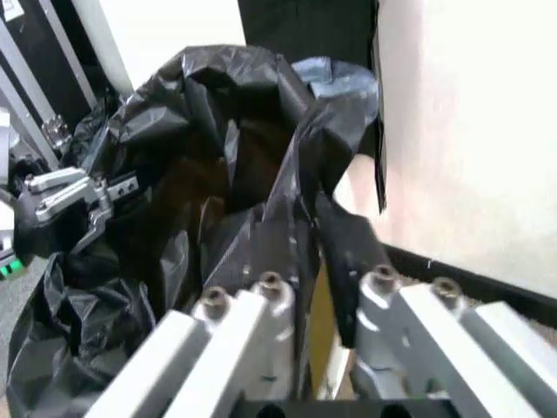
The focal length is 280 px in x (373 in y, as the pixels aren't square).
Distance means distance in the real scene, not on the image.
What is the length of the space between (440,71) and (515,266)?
11.68 inches

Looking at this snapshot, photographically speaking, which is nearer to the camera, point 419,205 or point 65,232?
point 65,232

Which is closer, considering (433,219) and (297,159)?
(297,159)

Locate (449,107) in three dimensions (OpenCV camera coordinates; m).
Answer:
(0.257, -0.113, 0.410)

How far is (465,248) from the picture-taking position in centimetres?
50.9

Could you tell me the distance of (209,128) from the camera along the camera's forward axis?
22.4cm

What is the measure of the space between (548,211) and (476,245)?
0.349 ft

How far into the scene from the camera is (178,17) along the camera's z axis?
0.576m

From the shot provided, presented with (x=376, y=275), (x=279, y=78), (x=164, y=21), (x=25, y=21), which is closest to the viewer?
(x=376, y=275)

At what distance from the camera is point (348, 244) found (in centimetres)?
10.0

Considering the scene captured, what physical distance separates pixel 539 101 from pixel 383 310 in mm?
431

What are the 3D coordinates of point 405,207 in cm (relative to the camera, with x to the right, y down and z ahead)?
(24.9, -0.3, 53.5)

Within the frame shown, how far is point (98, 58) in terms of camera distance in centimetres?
105.2

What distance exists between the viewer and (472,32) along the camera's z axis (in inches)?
13.94

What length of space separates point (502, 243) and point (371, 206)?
22.1 cm

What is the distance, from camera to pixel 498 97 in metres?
0.374

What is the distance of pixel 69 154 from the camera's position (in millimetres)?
1014
